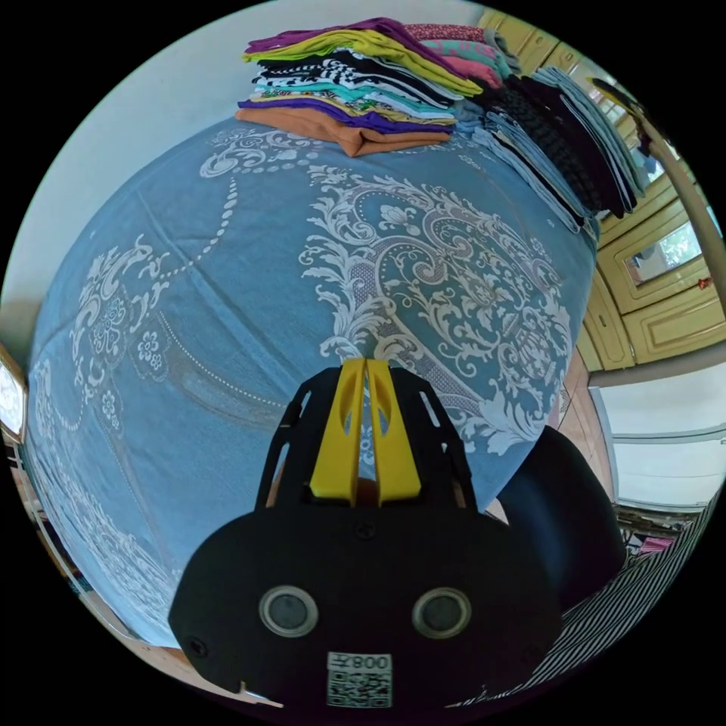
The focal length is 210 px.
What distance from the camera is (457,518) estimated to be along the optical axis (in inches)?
1.89

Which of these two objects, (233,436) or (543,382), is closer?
(233,436)

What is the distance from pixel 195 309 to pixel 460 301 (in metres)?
0.333

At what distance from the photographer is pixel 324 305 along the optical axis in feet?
0.741

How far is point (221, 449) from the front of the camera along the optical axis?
188 mm

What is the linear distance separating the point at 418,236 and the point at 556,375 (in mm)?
299

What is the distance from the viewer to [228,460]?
7.37 inches

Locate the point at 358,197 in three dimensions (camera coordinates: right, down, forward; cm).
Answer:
(-1.0, -25.6, 25.5)

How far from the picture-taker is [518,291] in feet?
0.888

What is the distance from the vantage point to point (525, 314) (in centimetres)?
26.4

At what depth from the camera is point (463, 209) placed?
0.285 m

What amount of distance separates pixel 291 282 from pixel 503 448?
325mm

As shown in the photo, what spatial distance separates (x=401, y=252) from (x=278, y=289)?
6.33 inches

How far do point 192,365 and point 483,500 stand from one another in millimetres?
384

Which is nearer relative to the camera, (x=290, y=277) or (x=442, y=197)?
(x=290, y=277)

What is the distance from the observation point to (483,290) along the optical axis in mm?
259

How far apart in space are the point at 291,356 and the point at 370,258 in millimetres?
152

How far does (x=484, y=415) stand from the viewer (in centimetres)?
22.7

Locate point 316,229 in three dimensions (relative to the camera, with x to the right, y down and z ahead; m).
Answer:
(-0.064, -0.182, 0.238)

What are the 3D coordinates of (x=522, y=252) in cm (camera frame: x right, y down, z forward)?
(29.1, -21.7, 29.3)

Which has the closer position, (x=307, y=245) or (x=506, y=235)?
(x=307, y=245)
